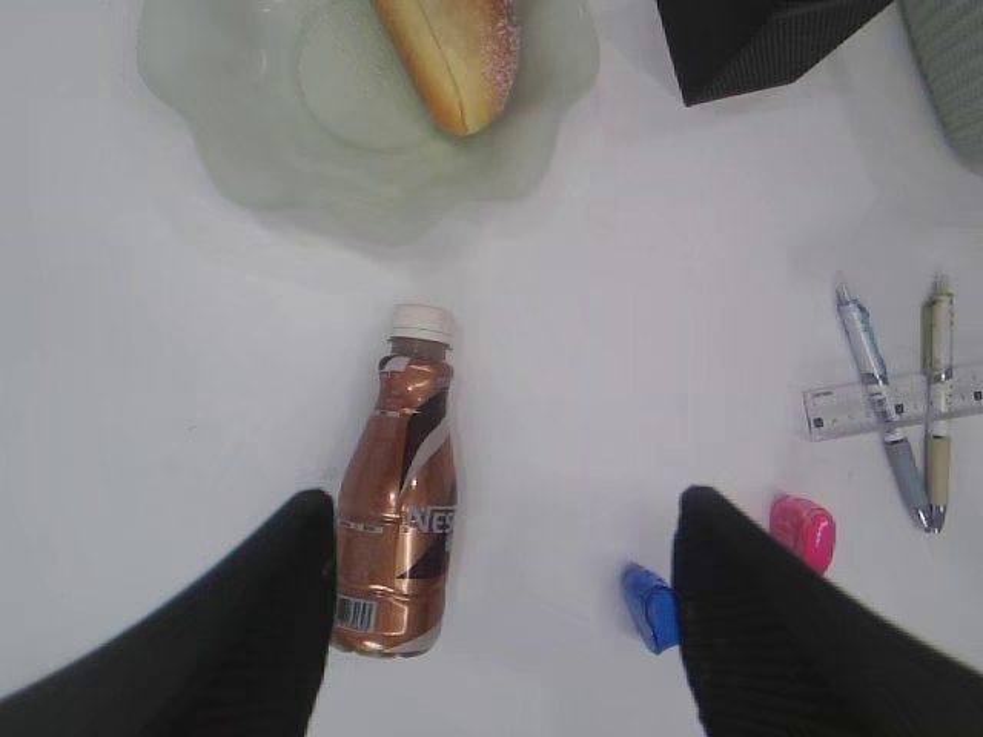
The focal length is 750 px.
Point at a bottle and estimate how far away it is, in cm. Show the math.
Location: (397, 502)
Edge pixels: (379, 654), (421, 305)
Size in pixels = sqrt((421 - 379)^2 + (654 - 305)^2) = 352 px
Physical size ≈ 16.1 cm
Distance = focal length * physical size / size in pixels = 750 * 16.1 / 352 = 34.3 cm
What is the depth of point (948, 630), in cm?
43.4
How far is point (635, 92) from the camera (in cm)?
44.0
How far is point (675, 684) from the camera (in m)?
0.412
